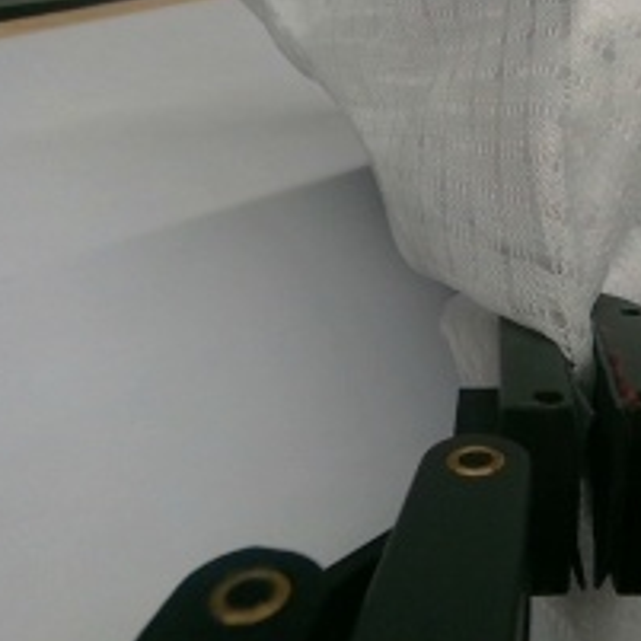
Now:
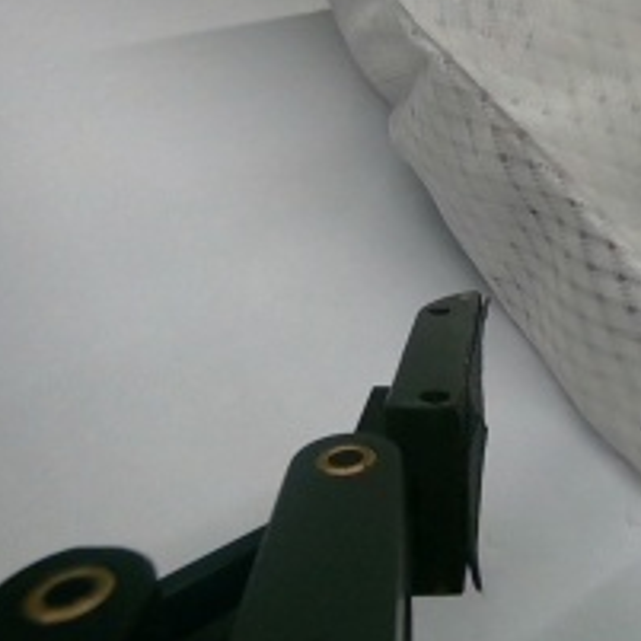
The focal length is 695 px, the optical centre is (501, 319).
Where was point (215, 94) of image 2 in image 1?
[3, 363]
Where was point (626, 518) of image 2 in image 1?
out of view
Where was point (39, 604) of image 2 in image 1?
on the gripper
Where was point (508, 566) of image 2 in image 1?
out of view
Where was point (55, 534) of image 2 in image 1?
out of view
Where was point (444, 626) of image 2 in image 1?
out of view
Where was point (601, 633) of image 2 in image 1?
out of view
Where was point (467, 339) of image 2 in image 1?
on the gripper
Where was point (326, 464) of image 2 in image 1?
on the gripper
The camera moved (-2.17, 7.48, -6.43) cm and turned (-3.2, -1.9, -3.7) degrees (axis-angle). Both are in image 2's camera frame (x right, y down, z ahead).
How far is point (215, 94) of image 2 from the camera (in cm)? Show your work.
Match in image 1: (3, 363)
Lens distortion: small
Without the rotation = (3, 363) rotated by (3.2, 1.9, 3.7) degrees = (37, 293)
Disparity in y = 293 − 94 = 199 px
Pixels from centre = 293 − 319 = -26 px
Depth = (focal length × move down − pixels from centre × move ahead) ÷ disparity = (695 × 7.48 − (-26) × (-6.43)) ÷ 199 = (5198.6 − 167.18) ÷ 199 = 5031.42 ÷ 199 = 25.3 cm
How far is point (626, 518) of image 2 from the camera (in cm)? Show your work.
Match in image 1: out of view, so can't triangulate
Depth ≈ 15.5 cm
